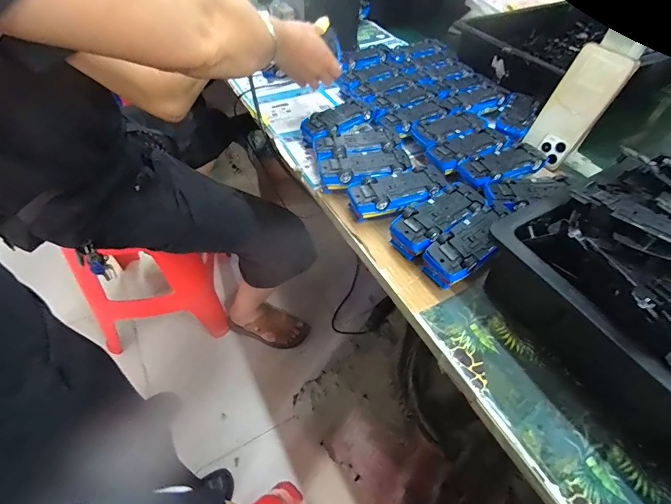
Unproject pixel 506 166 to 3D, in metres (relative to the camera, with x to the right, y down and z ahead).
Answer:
(0.244, -0.121, 0.501)

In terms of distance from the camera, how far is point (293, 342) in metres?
1.108

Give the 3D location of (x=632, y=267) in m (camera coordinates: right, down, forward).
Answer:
(0.263, 0.014, 0.311)

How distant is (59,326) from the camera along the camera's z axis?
36.6 centimetres

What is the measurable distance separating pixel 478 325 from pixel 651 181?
0.247 metres

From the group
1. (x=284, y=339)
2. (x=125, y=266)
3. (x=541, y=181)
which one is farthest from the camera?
(x=125, y=266)

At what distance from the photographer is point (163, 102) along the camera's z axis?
557 mm

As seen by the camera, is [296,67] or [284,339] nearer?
[296,67]

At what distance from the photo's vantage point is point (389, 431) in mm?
703

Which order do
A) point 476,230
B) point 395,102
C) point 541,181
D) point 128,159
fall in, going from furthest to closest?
point 128,159, point 395,102, point 541,181, point 476,230

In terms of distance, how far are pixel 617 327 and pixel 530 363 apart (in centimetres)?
9.4

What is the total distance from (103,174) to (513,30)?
36.38 inches

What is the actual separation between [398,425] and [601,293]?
1.672ft

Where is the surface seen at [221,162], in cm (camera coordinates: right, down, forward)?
(-53.8, -42.1, 165.6)

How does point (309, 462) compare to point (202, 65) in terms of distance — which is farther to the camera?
point (309, 462)

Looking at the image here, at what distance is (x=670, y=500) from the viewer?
29.3 centimetres

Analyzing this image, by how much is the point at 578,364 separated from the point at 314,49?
20.78 inches

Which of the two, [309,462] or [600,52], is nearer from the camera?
[600,52]

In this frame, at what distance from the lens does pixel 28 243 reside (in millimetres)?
737

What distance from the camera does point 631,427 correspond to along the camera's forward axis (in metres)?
0.320

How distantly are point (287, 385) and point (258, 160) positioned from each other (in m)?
0.865

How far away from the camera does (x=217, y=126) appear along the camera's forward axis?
40.82 inches

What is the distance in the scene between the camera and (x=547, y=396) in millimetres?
341
